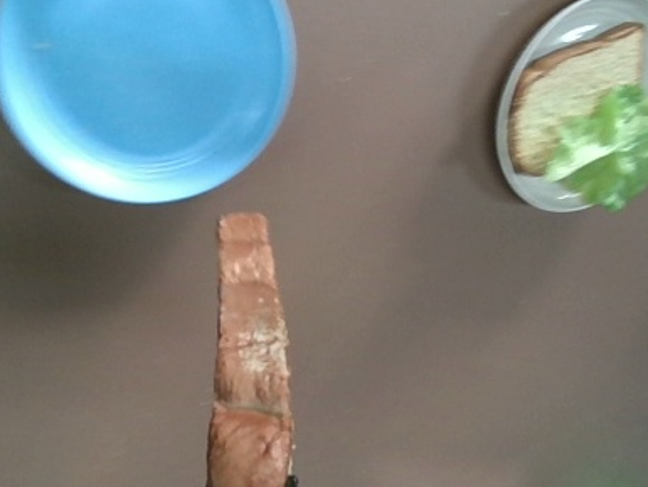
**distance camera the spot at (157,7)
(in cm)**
44.2 centimetres.

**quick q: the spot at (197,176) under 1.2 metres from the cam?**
Yes.

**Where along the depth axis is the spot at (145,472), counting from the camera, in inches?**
24.3 inches.

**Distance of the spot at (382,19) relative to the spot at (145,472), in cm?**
46.3 centimetres.

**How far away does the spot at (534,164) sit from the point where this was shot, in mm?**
599 millimetres.

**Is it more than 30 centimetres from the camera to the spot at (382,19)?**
Yes.

